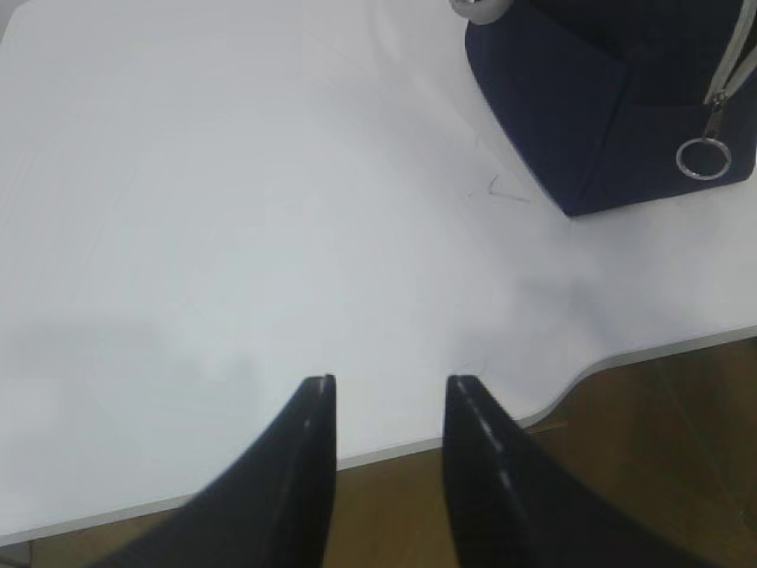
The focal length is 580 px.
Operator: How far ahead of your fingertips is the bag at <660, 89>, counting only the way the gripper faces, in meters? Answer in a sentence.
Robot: The bag at <660, 89> lies ahead of the gripper tips, along the gripper axis, by 0.284 meters.
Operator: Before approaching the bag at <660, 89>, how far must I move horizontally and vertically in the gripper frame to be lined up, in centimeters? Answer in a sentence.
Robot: To line the gripper up with the bag at <660, 89> in its own frame, it should move 17.2 centimeters right and 4.7 centimeters up.
